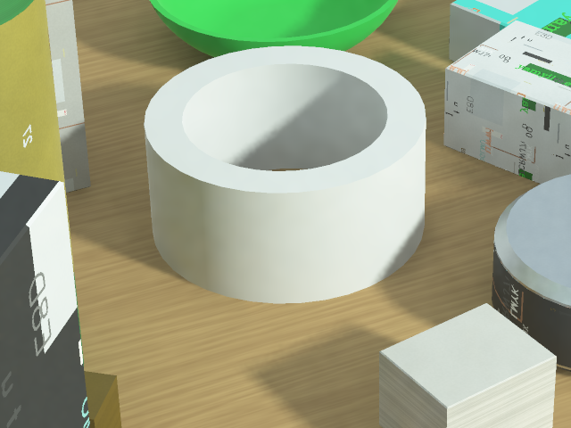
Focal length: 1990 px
In camera coordinates, the point at x=107, y=415 has a depth of 64.6 cm.
In camera coordinates, the block at pixel x=467, y=376 has a depth of 63.2 cm.
In camera coordinates, the point at x=530, y=83 has a depth of 77.0 cm.
In camera coordinates, the point at x=235, y=157 has a depth of 78.3 cm.
